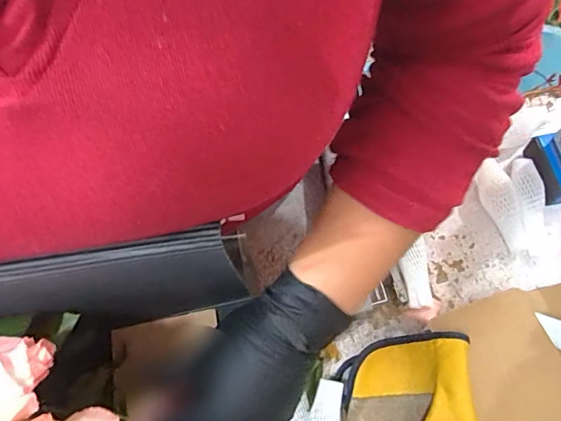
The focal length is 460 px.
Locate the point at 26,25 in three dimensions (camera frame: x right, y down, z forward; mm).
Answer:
(-70, -52, 130)

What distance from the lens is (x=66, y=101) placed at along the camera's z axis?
140 millimetres

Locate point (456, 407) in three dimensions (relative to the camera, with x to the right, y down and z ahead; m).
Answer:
(0.122, 0.135, 0.315)

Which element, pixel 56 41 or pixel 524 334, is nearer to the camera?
pixel 56 41

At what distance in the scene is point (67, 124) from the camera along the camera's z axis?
5.61 inches

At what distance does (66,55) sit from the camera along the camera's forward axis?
0.444 feet

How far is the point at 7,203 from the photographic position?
0.160 m

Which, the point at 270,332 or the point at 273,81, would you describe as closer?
the point at 273,81

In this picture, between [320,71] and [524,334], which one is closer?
[320,71]

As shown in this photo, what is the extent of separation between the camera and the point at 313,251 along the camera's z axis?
0.905ft

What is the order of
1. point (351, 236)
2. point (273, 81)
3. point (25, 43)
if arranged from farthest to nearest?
point (351, 236)
point (273, 81)
point (25, 43)

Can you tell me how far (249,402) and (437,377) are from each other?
0.466 feet

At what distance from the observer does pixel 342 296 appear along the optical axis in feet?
0.894

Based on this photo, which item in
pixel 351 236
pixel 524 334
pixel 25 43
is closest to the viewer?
pixel 25 43

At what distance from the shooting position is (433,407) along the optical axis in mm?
319

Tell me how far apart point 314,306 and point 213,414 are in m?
0.091

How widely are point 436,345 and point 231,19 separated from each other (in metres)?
0.292

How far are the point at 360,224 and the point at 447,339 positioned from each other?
0.139 meters

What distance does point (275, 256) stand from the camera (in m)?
0.422

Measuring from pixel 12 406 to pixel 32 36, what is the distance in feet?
0.524

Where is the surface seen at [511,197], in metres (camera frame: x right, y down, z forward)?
(0.211, -0.012, 0.399)

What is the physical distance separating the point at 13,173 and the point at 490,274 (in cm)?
37.3

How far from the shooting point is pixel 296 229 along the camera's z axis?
432 mm
